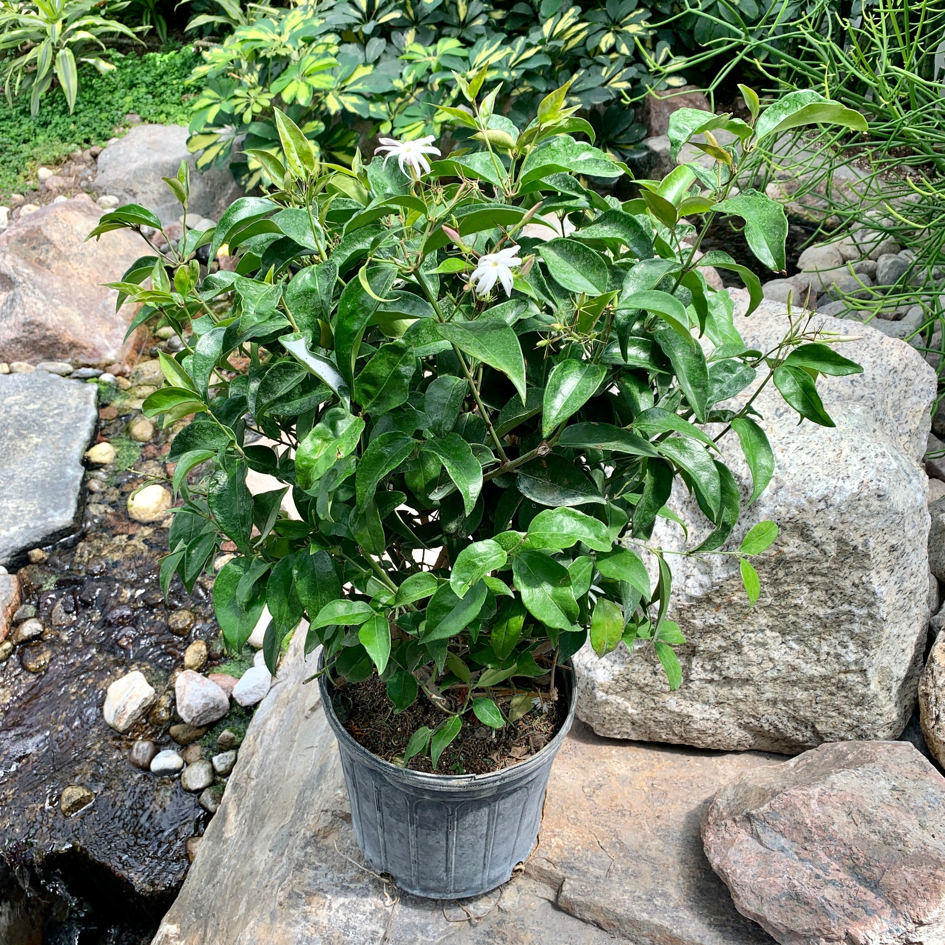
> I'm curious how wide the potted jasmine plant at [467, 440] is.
53.4 centimeters
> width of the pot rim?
17.3 centimeters
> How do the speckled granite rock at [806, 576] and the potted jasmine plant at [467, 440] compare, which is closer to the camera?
the potted jasmine plant
